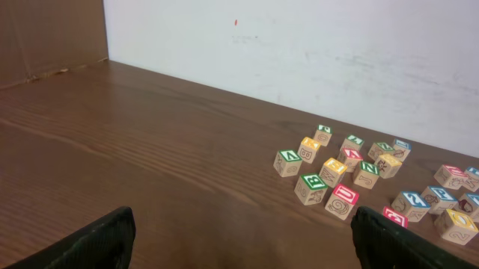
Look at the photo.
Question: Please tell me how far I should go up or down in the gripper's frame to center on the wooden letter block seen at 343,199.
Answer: down by 14.3cm

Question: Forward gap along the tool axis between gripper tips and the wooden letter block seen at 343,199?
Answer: approx. 17.8cm

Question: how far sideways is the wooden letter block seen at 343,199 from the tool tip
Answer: right by 13.4cm

